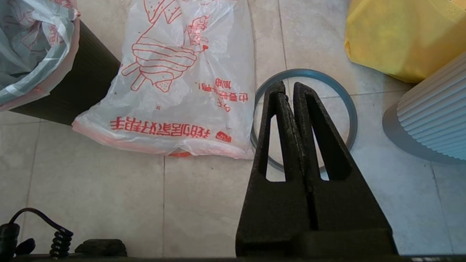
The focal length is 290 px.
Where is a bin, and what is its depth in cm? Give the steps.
Location: (88, 75)
Edges: (45, 119), (103, 45)
Size in the image = sqrt((103 - 45)**2 + (119 - 45)**2) = 94 px
True size ~ 19.1 cm
Distance = focal length * true size / size in the image = 290 * 19.1 / 94 = 58.9 cm
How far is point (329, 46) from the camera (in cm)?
75.4
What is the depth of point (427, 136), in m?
0.535
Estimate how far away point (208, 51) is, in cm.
68.6
